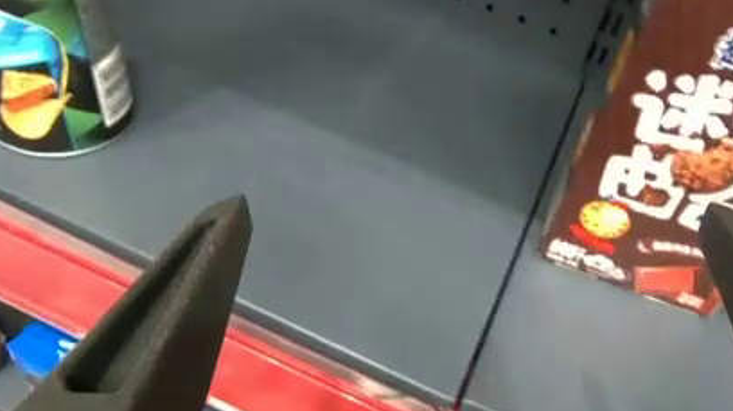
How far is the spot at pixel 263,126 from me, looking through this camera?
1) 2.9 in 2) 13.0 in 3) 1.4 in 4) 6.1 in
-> 2
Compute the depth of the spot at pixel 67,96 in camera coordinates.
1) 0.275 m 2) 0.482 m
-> 1
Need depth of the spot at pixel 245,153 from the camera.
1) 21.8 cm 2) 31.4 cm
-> 2
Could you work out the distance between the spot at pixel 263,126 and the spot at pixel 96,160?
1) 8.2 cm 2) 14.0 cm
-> 1
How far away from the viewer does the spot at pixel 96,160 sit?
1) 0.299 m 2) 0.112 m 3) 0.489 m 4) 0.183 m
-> 1
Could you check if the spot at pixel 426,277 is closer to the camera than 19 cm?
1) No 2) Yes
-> 1
